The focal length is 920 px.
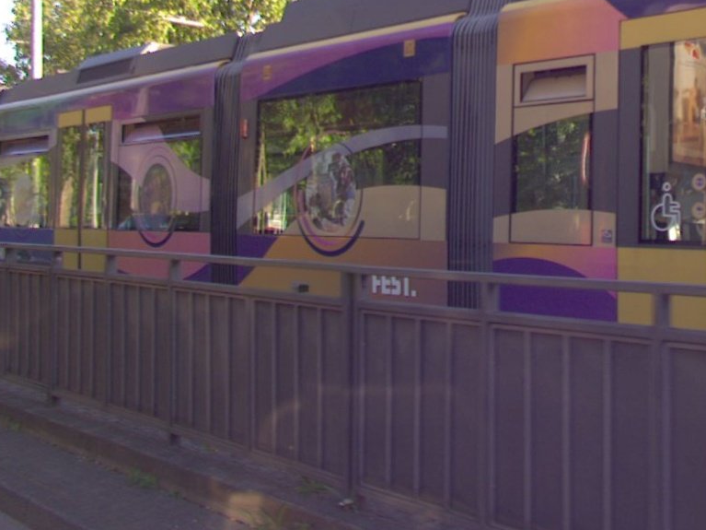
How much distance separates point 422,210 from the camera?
721 cm

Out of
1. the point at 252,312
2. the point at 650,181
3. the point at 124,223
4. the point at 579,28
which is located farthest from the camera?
the point at 124,223

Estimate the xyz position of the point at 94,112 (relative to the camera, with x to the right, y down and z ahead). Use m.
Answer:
(-3.04, -1.81, 11.70)

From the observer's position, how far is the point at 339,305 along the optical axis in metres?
8.02

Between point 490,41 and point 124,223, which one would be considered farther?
point 124,223

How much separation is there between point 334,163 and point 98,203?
4.45 metres

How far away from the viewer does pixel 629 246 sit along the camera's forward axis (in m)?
5.67

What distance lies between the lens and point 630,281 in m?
5.69

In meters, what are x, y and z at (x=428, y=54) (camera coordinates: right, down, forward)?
(0.59, -1.60, 7.12)

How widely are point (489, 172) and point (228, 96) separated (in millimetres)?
3600

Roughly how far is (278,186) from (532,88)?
2950 mm

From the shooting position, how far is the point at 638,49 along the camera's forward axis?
19.0 feet

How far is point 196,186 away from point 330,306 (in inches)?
98.8

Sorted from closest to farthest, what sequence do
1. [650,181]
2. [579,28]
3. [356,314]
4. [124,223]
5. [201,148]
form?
[579,28] → [650,181] → [356,314] → [201,148] → [124,223]

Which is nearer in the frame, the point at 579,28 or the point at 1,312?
the point at 579,28

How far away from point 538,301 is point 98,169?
22.5ft

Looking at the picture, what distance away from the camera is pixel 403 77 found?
23.8 ft

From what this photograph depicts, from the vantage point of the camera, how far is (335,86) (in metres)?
8.04

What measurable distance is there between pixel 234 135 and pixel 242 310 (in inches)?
65.3

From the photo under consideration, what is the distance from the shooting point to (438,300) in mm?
7184

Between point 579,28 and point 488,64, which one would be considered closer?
point 579,28

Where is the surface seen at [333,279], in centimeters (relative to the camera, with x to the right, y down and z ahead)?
(-14, 12, 808)

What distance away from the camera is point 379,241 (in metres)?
7.61
